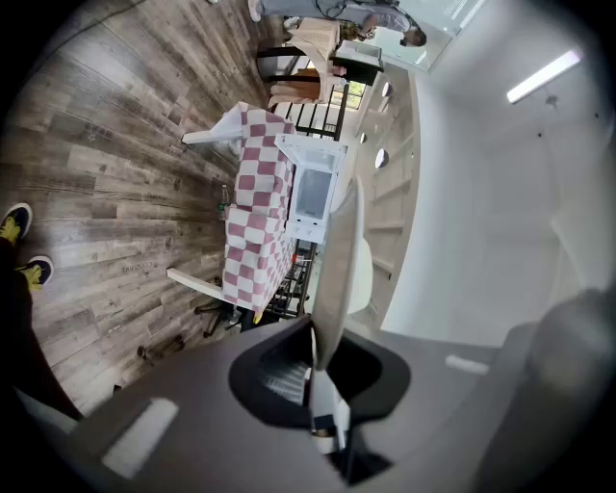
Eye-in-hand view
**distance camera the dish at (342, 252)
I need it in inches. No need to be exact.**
3

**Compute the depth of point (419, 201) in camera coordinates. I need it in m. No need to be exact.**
1.67

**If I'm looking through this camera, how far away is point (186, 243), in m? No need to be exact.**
1.00

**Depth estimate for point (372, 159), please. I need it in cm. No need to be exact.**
458

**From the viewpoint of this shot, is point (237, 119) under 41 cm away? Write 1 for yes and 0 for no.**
0

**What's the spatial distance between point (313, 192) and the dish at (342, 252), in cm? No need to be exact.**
87

